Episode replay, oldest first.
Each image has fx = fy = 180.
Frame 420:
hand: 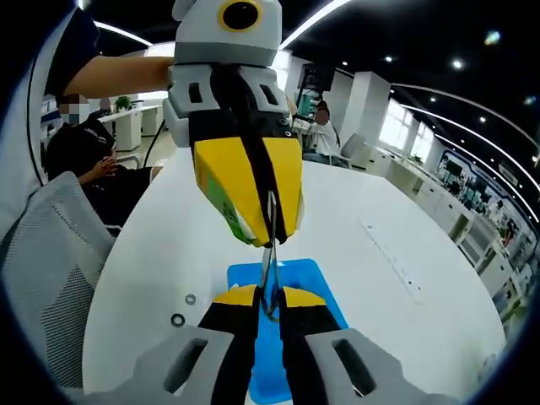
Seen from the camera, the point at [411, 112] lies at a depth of 12.1 ft.
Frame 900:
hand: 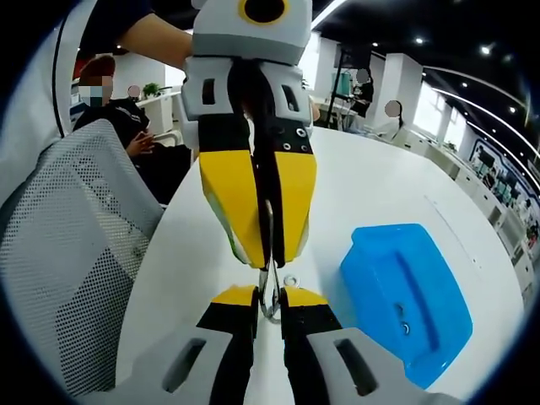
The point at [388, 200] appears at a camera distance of 1.0 ft.
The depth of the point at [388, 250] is 0.6 ft.
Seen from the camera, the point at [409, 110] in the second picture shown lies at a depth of 9.0 ft.
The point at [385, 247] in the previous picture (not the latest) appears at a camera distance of 1.3 ft.
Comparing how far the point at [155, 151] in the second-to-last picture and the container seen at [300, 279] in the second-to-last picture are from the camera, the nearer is the container seen at [300, 279] in the second-to-last picture.
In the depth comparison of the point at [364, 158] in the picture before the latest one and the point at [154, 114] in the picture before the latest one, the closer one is the point at [154, 114] in the picture before the latest one.
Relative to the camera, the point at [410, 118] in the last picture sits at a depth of 9.4 ft.
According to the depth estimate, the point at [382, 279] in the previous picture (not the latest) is 1.0 ft from the camera.
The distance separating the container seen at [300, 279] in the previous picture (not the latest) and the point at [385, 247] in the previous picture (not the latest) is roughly 0.9 ft.
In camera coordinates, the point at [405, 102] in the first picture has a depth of 11.4 ft.
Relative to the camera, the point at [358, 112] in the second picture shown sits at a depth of 6.1 ft.
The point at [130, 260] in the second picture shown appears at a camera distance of 0.5 ft.
